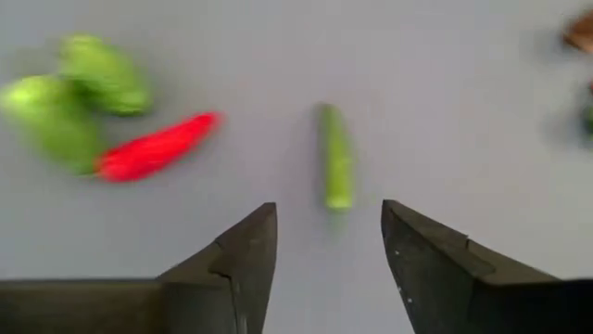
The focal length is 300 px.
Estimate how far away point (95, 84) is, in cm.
12.5
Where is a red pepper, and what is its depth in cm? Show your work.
Location: (153, 149)
Opposite edges: (98, 174), (217, 127)
Span in pixels = sqrt((217 - 98)^2 + (174 - 127)^2) = 128 px
True span: about 5.7 cm
Depth = focal length * true span / span in pixels = 300 * 5.7 / 128 = 13.4 cm
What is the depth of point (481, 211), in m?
0.180
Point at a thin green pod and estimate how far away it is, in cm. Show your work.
Location: (335, 158)
Opposite edges: (335, 108), (340, 210)
Span in pixels = sqrt((340 - 335)^2 + (210 - 108)^2) = 102 px
True span: about 5.6 cm
Depth = focal length * true span / span in pixels = 300 * 5.6 / 102 = 16.5 cm
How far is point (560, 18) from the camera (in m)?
0.216
